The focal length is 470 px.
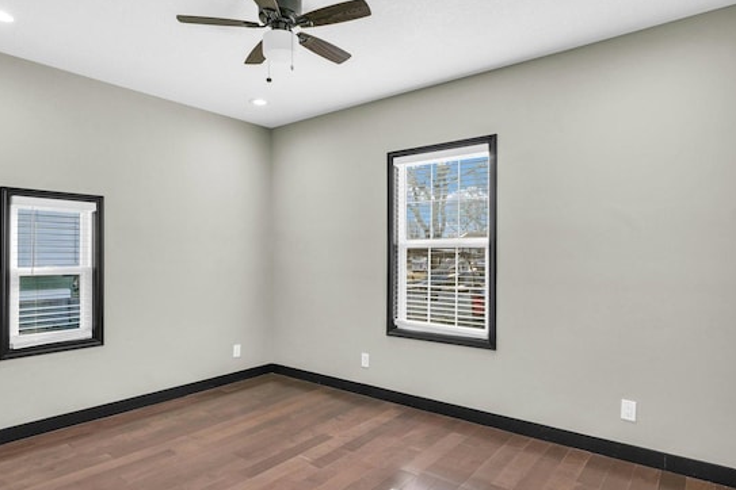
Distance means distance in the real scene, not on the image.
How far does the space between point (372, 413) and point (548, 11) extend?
3.24 m

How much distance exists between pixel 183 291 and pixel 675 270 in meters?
4.01

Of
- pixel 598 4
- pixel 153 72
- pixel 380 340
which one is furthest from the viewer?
pixel 380 340

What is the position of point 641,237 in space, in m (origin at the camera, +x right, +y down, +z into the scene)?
(1.76, -0.05, 3.05)

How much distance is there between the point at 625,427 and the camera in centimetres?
306

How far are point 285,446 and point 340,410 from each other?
0.83 meters

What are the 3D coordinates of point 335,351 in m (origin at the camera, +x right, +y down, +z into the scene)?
(-0.33, 1.09, 4.74)

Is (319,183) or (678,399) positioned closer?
(678,399)

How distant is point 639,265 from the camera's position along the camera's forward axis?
3056 millimetres

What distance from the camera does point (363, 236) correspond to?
455 cm

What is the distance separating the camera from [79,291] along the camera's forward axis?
3.84 m

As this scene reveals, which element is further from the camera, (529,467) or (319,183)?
(319,183)

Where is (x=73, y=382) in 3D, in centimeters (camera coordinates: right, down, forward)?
(-237, 111, 369)

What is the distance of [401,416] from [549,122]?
2608mm

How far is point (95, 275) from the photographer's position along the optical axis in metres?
3.86

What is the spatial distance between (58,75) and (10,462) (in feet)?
9.34

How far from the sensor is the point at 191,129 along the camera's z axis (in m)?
4.61

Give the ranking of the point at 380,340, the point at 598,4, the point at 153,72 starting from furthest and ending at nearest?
the point at 380,340 → the point at 153,72 → the point at 598,4

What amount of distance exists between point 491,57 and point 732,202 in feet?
5.96

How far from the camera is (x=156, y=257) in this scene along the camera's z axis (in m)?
4.28

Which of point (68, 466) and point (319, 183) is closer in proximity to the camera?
point (68, 466)

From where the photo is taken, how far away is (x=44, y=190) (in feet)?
11.7

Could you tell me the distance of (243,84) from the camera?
13.2 ft
